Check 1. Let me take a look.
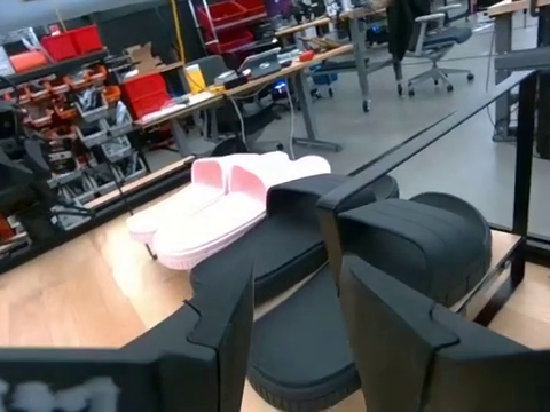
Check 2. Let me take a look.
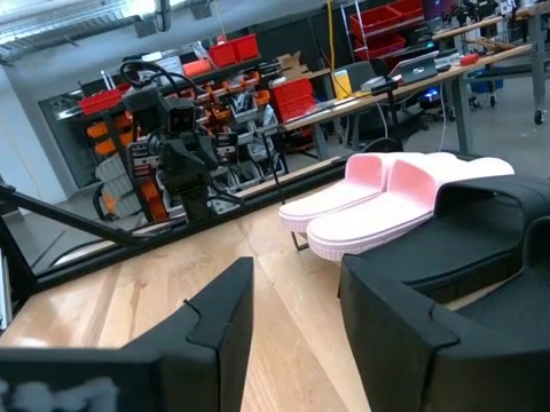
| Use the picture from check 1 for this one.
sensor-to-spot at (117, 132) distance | 2.1 metres. |
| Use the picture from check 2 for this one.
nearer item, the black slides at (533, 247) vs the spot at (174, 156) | The black slides at (533, 247). |
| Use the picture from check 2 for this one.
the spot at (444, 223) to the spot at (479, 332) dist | 0.3 metres. |
